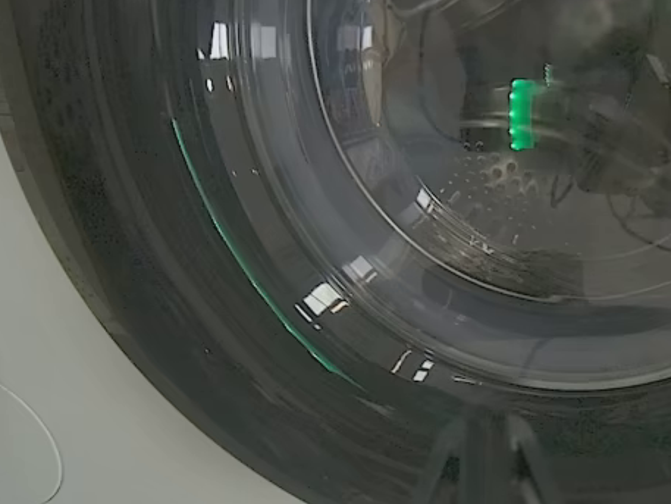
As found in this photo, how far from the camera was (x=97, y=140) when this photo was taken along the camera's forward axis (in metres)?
0.326

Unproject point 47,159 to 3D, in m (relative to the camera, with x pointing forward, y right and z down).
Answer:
(0.340, -0.119, -0.038)

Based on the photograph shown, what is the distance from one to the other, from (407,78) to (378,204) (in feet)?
0.200

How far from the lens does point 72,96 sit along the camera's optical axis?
1.055 feet

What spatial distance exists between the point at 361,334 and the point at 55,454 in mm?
228

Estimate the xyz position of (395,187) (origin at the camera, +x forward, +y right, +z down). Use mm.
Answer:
(348, 29, -30)

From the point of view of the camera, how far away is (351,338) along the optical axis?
0.344 meters

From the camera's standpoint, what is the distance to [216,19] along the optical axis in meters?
0.315

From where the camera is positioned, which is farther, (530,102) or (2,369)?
(2,369)

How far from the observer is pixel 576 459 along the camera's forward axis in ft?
1.024

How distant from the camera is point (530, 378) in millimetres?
325

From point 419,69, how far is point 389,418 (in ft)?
0.527

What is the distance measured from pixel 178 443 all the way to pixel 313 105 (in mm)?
212

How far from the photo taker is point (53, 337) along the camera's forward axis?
1.386 feet

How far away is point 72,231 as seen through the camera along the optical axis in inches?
13.76

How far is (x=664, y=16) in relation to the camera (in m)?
0.281

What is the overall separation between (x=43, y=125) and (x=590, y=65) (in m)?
0.230

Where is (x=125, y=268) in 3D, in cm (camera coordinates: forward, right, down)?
(34.7, -9.1, 0.8)

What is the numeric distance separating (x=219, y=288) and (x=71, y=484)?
0.211 m
